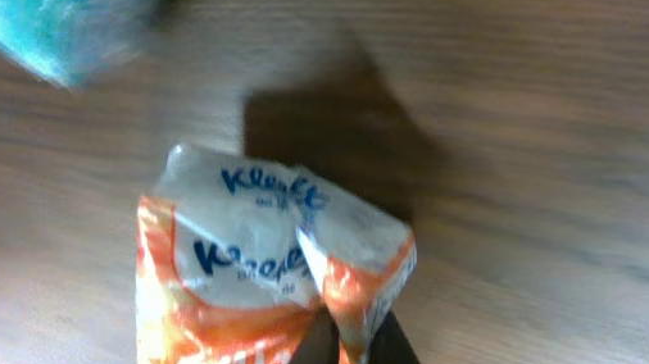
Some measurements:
the teal packet left-right relation to gripper: left
the teal packet up/down offset (gripper frame) (centimetres): up: 6.9
